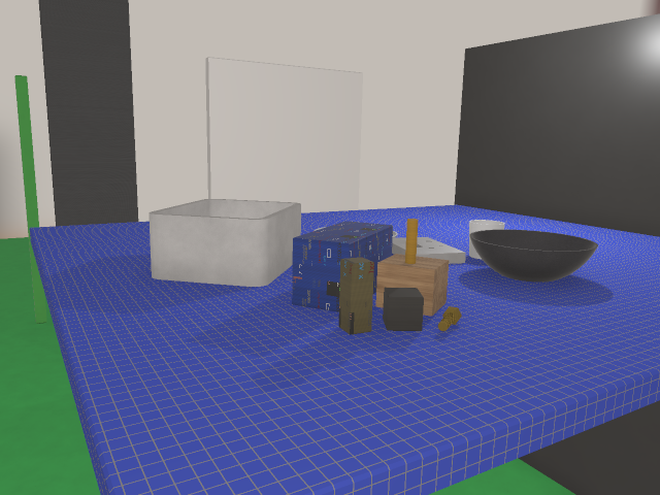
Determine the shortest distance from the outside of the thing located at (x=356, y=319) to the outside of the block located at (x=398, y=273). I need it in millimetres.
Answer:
Approx. 63 mm.
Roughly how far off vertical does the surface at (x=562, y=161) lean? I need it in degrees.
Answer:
Approx. 0°.
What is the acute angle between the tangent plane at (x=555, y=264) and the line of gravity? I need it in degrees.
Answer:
Approx. 33°.
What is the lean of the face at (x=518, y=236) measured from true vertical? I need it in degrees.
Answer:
Approx. 26°.
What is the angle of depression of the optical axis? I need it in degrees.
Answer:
Approx. 11°.
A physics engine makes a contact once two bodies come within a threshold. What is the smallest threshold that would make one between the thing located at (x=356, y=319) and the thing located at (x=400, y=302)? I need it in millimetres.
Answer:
Approx. 16 mm.
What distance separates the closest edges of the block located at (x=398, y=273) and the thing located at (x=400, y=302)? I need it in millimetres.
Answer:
Approx. 20 mm.
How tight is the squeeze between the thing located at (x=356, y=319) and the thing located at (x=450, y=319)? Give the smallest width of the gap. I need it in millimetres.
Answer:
Approx. 63 mm.
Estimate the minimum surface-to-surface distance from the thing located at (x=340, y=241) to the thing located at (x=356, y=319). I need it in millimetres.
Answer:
Approx. 35 mm.
